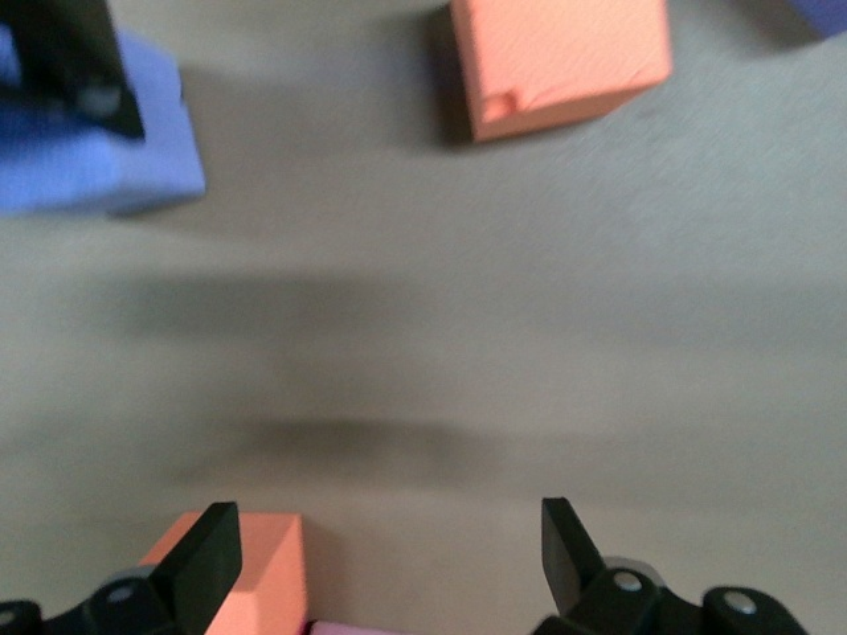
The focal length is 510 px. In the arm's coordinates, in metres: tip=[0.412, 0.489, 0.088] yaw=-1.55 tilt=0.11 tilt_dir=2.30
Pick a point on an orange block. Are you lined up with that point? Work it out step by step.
Orange block: at (545, 62)
Spot straight below the gripper: (417, 407)
Offset right in the image ≈ 0.049 m
Offset up in the image ≈ 0.139 m
Image right, in the arm's axes = (cos(yaw), sin(yaw)) = (cos(-1.55), sin(-1.55)) = (0.021, -1.000)
Image up, in the arm's axes = (-sin(yaw), cos(yaw)) = (1.000, 0.021)
Move = offset right × image right + offset up × image up = 0.049 × (0.021, -1.000) + 0.139 × (1.000, 0.021) = (0.140, -0.046) m
Target = tip + move = (0.412, 0.489) + (0.140, -0.046) = (0.552, 0.443) m
Length of the move = √(0.140² + (-0.046)²) = 0.147 m
Lined up (within 0.02 m)? 0.147 ≥ 0.02, so no
